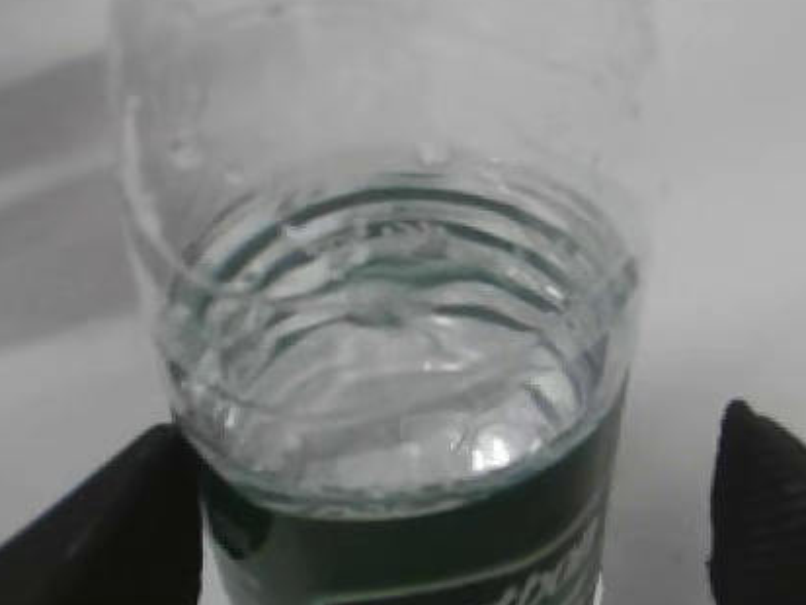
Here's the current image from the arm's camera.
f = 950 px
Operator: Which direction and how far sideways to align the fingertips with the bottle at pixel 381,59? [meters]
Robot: 0.023m left.
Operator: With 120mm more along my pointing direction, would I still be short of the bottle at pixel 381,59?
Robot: Yes.
